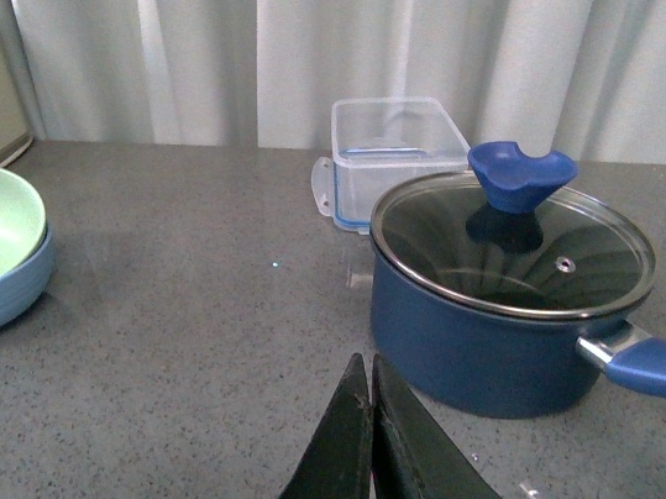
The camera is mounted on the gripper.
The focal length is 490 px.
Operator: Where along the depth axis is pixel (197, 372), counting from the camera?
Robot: 328 mm
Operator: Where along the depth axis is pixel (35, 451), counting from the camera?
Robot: 273 mm
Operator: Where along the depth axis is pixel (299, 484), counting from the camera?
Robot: 65 mm
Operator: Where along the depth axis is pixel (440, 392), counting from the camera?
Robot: 306 mm
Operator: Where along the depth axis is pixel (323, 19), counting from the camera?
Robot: 602 mm
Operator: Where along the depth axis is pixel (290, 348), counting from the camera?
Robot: 351 mm
